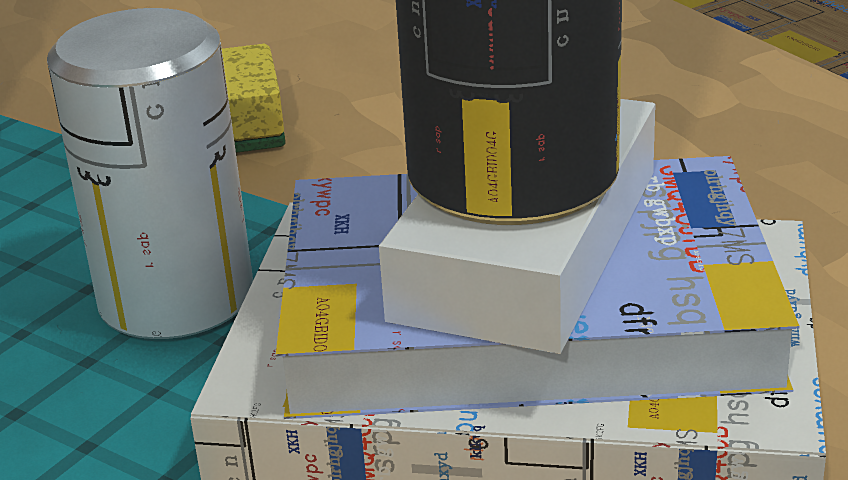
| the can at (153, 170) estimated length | 0.133 m |
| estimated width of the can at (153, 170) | 0.064 m |
